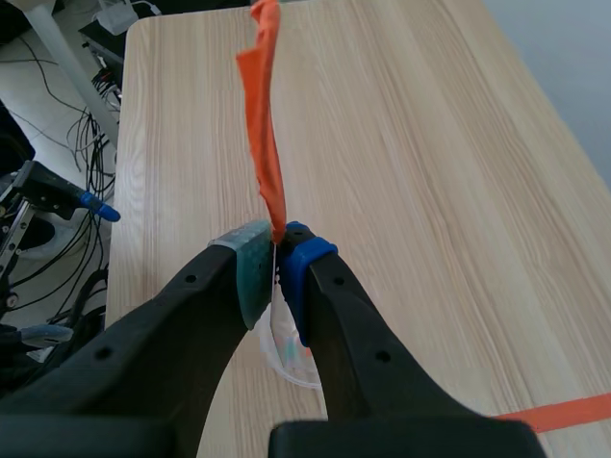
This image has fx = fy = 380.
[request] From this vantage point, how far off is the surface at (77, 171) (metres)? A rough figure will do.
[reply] 1.34 metres or so.
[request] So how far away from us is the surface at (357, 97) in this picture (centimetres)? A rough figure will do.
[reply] Its depth is about 53 centimetres.
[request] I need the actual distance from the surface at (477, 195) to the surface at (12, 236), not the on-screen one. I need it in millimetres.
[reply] 491 millimetres or so.
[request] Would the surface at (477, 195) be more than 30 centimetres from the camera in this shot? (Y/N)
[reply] Y.
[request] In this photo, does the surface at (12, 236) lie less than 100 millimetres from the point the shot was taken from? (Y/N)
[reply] N.
